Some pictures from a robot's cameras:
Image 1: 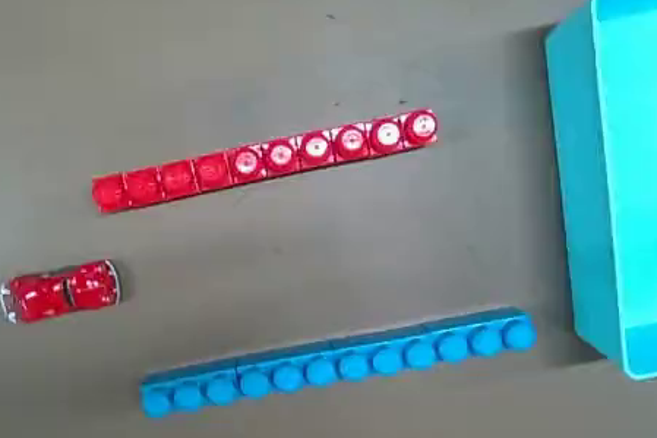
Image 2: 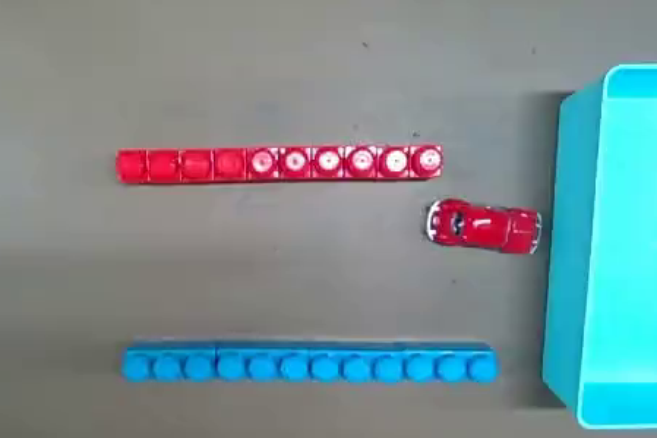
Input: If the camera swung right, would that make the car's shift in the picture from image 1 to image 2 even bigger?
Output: No.
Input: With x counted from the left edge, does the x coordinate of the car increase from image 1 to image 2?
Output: Yes.
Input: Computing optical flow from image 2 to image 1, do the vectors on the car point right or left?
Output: Left.
